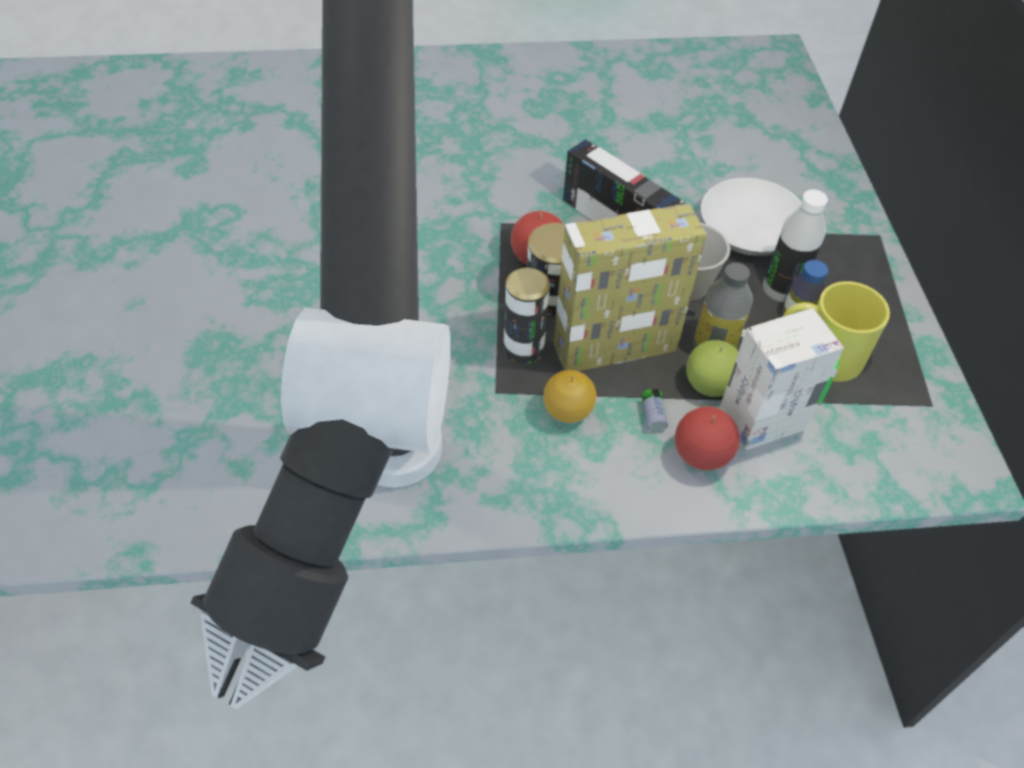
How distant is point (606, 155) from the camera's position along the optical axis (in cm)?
139.5

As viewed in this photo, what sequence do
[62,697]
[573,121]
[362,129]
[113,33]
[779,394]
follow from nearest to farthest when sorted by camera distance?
[362,129] → [779,394] → [573,121] → [62,697] → [113,33]

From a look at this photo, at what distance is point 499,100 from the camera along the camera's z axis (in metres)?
1.624

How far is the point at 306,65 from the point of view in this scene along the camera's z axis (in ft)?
5.467

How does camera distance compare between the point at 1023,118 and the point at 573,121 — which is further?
the point at 573,121

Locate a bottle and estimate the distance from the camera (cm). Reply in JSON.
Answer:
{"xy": [796, 245], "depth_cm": 127.9}

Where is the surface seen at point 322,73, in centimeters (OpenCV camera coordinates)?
(-13.3, -21.7, 67.9)

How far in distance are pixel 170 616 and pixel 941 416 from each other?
1456 millimetres

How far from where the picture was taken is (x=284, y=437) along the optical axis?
3.938 ft

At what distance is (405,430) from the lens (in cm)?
60.4

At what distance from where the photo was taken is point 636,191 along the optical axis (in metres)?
1.350

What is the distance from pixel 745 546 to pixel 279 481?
1.588 m

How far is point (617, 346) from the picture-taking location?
1255mm

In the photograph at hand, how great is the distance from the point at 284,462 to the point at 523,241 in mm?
779

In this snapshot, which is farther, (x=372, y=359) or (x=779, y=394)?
(x=779, y=394)

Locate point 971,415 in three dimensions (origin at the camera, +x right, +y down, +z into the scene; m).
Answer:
(0.593, 0.041, 1.253)

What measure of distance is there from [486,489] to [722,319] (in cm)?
36.7

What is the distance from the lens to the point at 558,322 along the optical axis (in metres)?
1.255
